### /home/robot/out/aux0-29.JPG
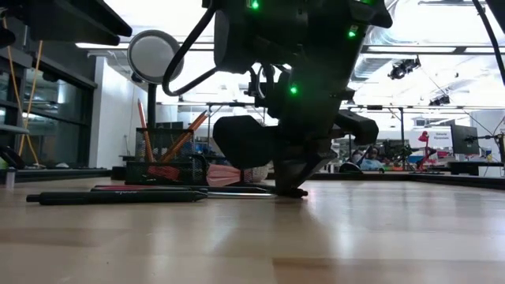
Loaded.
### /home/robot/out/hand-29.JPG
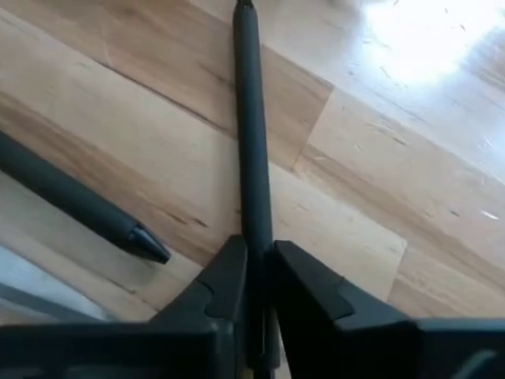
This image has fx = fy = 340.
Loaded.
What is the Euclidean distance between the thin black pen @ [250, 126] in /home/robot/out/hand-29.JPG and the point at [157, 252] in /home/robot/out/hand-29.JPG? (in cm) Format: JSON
{"estimate_cm": 4.6}
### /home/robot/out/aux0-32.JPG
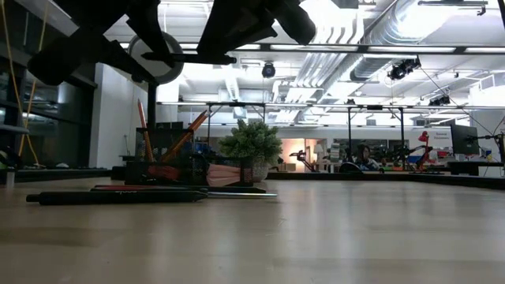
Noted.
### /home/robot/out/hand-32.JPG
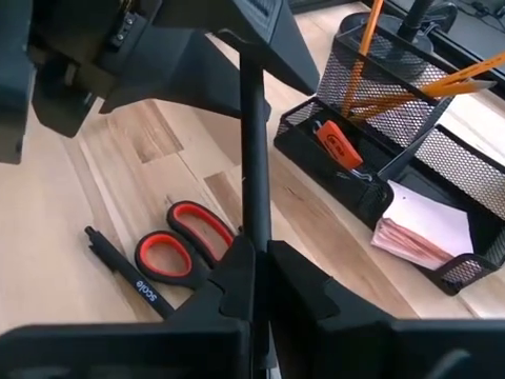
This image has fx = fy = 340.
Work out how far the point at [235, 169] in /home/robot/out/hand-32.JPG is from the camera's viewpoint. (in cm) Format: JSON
{"estimate_cm": 32.3}
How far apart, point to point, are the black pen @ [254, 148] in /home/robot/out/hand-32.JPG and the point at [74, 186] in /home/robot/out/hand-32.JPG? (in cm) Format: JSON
{"estimate_cm": 23.5}
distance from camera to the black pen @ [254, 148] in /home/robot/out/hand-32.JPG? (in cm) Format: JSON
{"estimate_cm": 11.0}
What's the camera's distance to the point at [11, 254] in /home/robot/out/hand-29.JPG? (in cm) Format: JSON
{"estimate_cm": 8.4}
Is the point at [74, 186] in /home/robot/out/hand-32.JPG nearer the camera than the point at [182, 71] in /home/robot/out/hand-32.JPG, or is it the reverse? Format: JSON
{"estimate": "point at [182, 71] in /home/robot/out/hand-32.JPG"}
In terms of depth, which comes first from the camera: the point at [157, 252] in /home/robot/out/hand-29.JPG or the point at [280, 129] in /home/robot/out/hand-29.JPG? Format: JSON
{"estimate": "point at [157, 252] in /home/robot/out/hand-29.JPG"}
